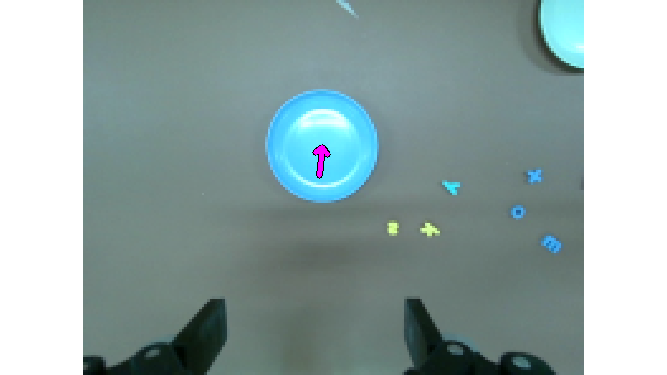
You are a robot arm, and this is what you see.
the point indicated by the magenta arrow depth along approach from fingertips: 403mm
